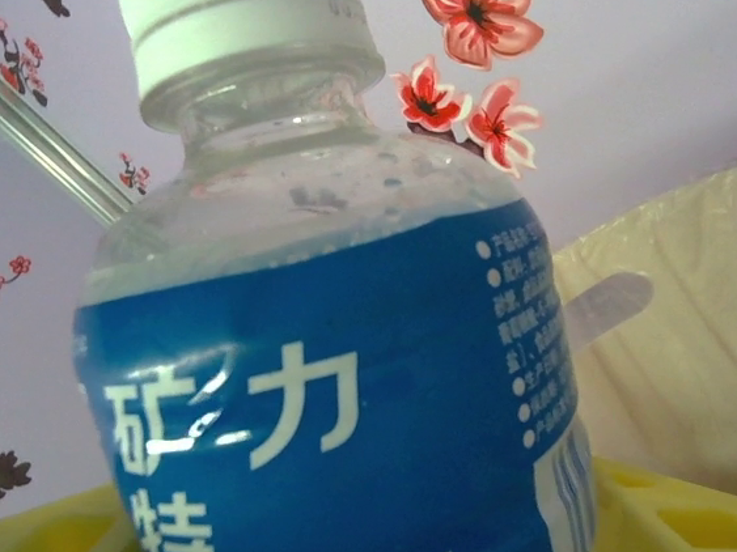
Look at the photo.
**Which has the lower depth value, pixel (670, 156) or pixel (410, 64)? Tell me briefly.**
Pixel (670, 156) is in front.

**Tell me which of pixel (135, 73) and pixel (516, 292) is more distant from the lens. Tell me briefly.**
The farther one is pixel (135, 73).

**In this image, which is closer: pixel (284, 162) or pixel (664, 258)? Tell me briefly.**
It's pixel (284, 162).

